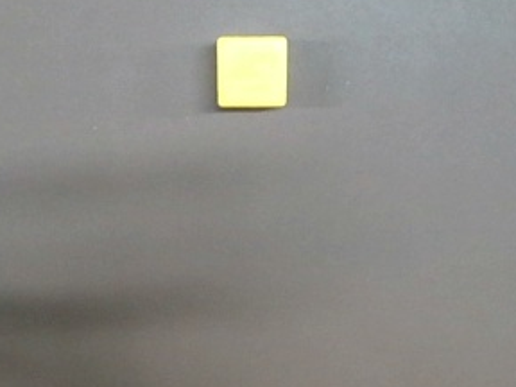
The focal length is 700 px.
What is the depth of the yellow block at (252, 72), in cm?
49.6
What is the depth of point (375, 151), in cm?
56.5
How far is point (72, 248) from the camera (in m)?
0.590
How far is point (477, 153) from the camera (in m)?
0.563
